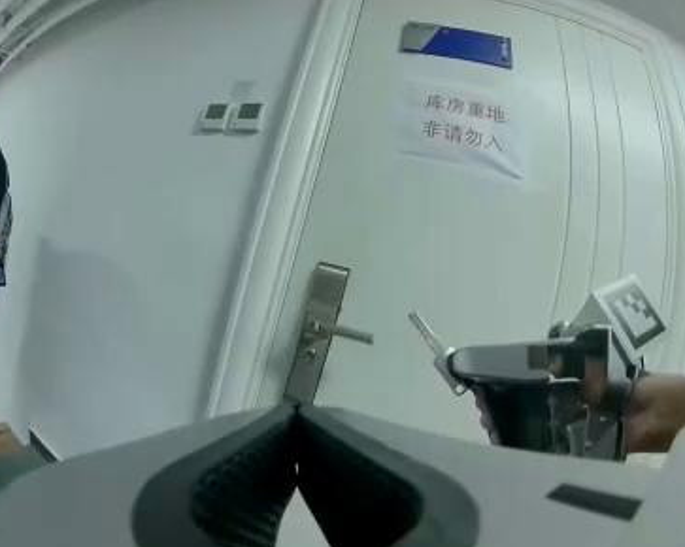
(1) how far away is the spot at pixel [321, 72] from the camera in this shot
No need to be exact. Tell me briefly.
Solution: The camera is separated from the spot at pixel [321, 72] by 67cm.
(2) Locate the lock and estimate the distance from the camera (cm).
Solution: [321, 338], 62cm
